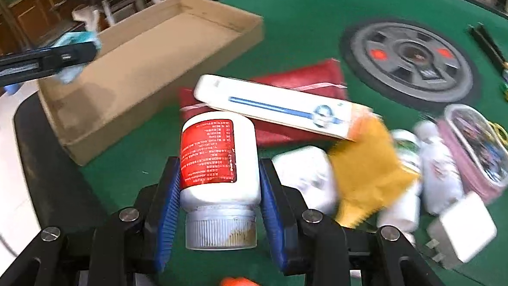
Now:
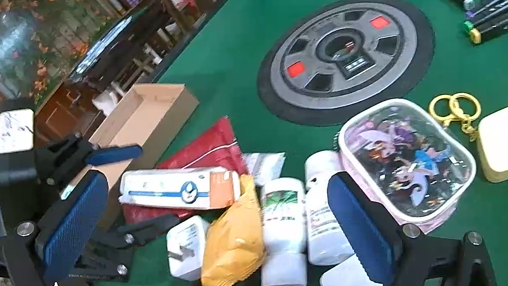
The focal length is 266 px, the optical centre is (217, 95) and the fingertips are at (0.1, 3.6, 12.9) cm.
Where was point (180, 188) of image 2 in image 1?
[311, 109]
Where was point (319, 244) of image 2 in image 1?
[439, 188]
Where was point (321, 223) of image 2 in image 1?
[444, 170]
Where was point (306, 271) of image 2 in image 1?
[419, 214]
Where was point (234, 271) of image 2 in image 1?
[381, 198]
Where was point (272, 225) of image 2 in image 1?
[403, 165]
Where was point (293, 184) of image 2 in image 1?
[412, 138]
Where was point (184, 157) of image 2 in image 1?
[291, 81]
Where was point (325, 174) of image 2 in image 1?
[436, 137]
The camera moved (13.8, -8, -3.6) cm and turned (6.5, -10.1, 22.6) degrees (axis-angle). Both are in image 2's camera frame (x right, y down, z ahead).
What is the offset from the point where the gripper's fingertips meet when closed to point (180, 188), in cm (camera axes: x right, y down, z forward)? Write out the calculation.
Same point in image 1: (311, 109)
Lens distortion: small
Corrected for the turn = (311, 109) rotated by (-6.5, 10.1, -22.6) degrees = (371, 91)
Disparity in x = 371 − 180 = 191 px
Pixels from centre = 371 − 217 = 154 px
Depth = (focal length × move right − pixels from centre × move ahead) ÷ disparity = (266 × 13.8 − 154 × (-3.6)) ÷ 191 = (3670.8 − (-554.4)) ÷ 191 = 4225.2 ÷ 191 = 22.1 cm
Right of the camera ≈ -3.2 cm
Down from the camera ≈ 8.1 cm
From the fingertips = (right, down, depth) − fingertips = (-3.2, 8.1, 22.1) − (0.1, 3.6, 12.9) = (-3.3, 4.5, 9.2) cm
Would closing now pinch that exact spot? no
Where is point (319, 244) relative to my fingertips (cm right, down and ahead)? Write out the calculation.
Same point in image 1: (439, 188)
Lens distortion: too large to triangulate
Depth ≈ 13.1 cm
Right of the camera ≈ 6.1 cm
Down from the camera ≈ 8.8 cm
From the fingertips = (right, down, depth) − fingertips = (6.1, 8.8, 13.1) − (0.1, 3.6, 12.9) = (6.0, 5.2, 0.2) cm
Would closing now pinch that exact spot? no
